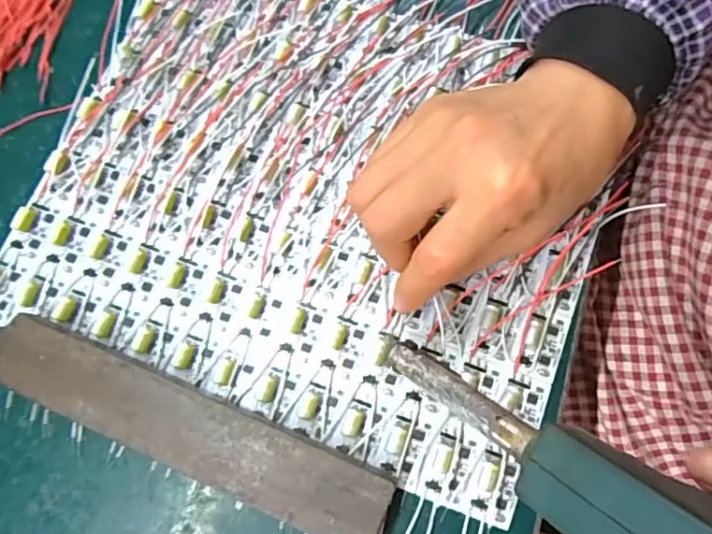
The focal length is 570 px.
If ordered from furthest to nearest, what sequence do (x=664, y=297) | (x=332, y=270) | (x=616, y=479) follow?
(x=664, y=297)
(x=332, y=270)
(x=616, y=479)

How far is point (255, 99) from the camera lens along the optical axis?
1.053ft

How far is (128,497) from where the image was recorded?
27.7cm

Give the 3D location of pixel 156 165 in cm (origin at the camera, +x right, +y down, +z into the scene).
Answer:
(-10.8, -5.6, 32.1)

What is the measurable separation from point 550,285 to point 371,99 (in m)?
0.14

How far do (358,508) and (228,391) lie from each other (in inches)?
3.34

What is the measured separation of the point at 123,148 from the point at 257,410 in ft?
0.54

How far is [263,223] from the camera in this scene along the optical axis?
0.31m

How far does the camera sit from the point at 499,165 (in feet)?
0.68

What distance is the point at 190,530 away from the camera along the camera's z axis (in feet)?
0.89

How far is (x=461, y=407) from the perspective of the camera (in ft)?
0.69

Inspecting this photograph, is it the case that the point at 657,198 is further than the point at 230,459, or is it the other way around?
the point at 657,198

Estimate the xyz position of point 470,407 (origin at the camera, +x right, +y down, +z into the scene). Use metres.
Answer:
(0.042, 0.052, 0.209)

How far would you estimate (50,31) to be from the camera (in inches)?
14.04

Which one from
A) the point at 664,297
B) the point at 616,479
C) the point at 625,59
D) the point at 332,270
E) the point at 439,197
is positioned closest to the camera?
the point at 616,479

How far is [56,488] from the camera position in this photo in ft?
0.92

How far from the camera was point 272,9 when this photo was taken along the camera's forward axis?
1.121 feet

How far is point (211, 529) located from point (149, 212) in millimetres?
162

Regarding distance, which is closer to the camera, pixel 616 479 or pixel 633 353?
pixel 616 479

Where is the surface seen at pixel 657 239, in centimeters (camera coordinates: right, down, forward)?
(18.1, -1.6, 33.0)

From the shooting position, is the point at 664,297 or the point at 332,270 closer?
the point at 332,270

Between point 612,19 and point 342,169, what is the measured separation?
148mm

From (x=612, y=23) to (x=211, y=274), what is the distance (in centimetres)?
22.6
